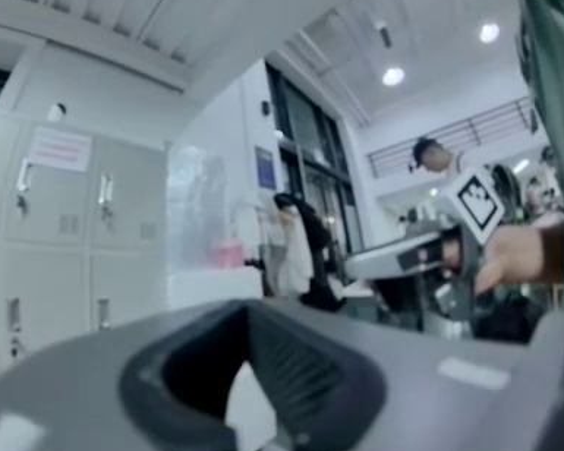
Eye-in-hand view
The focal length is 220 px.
Input: Work out whether pixel column 309, row 180 or pixel column 287, row 292 is the more distant one.
Output: When pixel column 309, row 180 and pixel column 287, row 292 are compared by camera distance, the farther is pixel column 309, row 180.
Input: Is pixel column 359, row 109 less than 200 centimeters out from the lens?
Output: no
Input: Give me the range from the camera to pixel column 81, row 107.
Output: Seen from the camera, pixel column 81, row 107 lies at a depth of 87 centimeters.
Input: How far does pixel column 233, row 174 lie from the point of view of this shot?
Output: In this image, the depth of pixel column 233, row 174 is roughly 186 centimeters.
Input: distance from camera to pixel column 340, row 133?
Output: The z-distance from the camera to pixel column 340, row 133 is 577 centimeters.
Input: Estimate the real-world distance between pixel column 309, row 180 and pixel column 359, row 109.
Output: Straight-line distance, pixel column 309, row 180 to pixel column 359, row 109: 391 centimeters.
